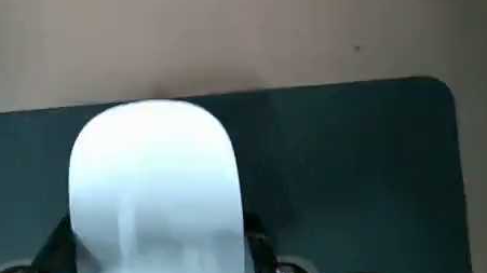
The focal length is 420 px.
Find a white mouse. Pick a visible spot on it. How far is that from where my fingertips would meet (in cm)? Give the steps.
Where the fingertips would meet: pixel (165, 229), depth ~ 15.6 cm
White mouse: pixel (154, 188), depth ~ 13.9 cm
Forward = object depth - fingertip depth = 13.9 - 15.6 = -1.7 cm
Right of the fingertips ~ -0.3 cm
Down from the fingertips ~ -1.9 cm
Straight-line distance = sqrt(forward**2 + right**2 + down**2) = sqrt((-1.7)**2 + (-0.3)**2 + (-1.9)**2) = 2.6 cm
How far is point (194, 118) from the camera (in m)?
0.14
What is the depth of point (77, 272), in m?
0.14
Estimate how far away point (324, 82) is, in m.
0.17
